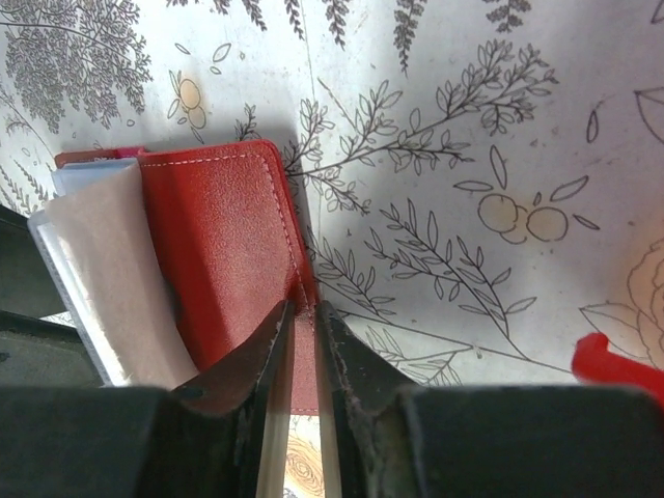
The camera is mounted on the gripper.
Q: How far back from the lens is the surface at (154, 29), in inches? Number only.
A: 5.7
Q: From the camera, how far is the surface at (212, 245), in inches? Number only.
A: 6.1
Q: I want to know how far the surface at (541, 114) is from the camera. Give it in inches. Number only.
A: 3.7
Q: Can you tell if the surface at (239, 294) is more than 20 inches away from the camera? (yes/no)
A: no
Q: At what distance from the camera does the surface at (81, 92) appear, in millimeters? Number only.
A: 185
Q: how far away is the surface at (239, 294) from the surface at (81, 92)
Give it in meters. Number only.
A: 0.114
